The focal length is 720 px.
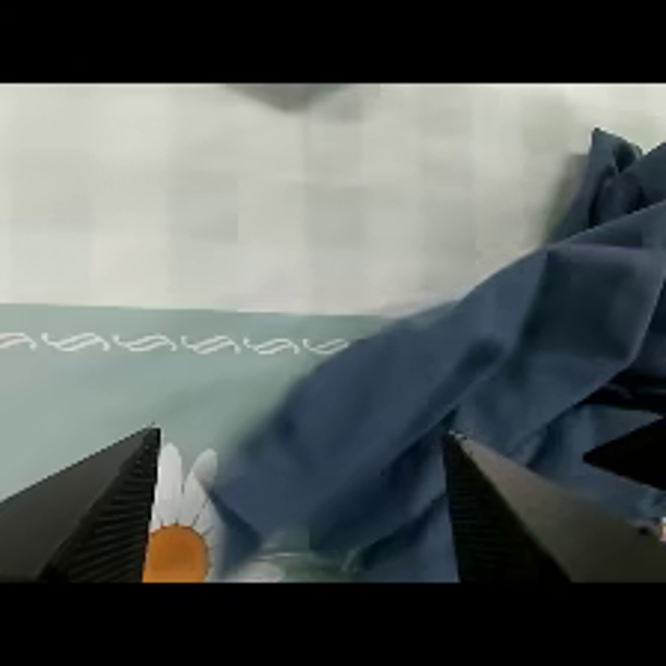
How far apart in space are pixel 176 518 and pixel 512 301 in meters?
0.23

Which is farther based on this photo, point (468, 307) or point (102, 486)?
point (468, 307)

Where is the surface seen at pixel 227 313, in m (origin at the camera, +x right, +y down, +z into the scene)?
(-0.045, -0.017, 0.385)

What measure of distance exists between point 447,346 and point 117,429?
187mm

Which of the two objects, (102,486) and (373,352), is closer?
(102,486)

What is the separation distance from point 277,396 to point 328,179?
131mm

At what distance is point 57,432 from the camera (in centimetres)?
34.7

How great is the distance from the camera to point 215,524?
1.212 feet

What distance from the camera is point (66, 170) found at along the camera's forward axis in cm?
36.3

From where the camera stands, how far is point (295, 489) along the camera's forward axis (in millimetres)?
386

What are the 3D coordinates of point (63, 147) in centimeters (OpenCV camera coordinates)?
(-12.6, -10.1, 36.4)

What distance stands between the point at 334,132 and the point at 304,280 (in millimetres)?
93

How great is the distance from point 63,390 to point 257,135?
0.577ft

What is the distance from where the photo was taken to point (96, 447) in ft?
1.16

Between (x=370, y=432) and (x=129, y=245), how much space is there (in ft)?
0.54

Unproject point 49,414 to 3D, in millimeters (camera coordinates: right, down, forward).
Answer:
(-127, 34, 347)

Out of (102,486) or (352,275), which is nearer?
(102,486)

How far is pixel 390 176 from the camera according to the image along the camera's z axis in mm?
431

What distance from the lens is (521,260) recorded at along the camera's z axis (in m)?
0.43

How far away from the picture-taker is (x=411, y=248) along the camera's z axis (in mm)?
431

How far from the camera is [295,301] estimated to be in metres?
0.40
